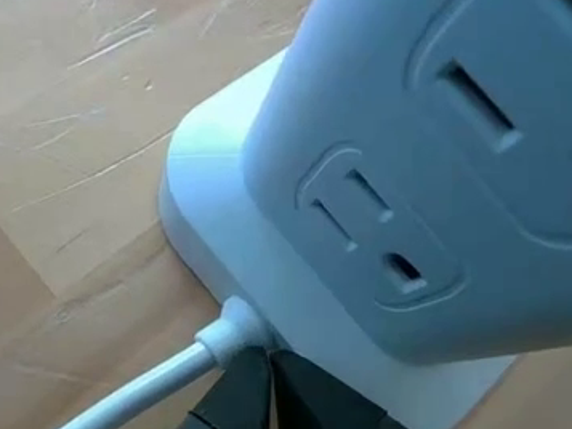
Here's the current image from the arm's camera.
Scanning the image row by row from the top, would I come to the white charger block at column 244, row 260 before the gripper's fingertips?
Yes
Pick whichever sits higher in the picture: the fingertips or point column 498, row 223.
Point column 498, row 223
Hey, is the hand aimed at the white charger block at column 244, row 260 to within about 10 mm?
No
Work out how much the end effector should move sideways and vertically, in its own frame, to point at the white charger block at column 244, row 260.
6 mm left, 22 mm up
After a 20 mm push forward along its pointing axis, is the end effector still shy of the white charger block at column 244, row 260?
No
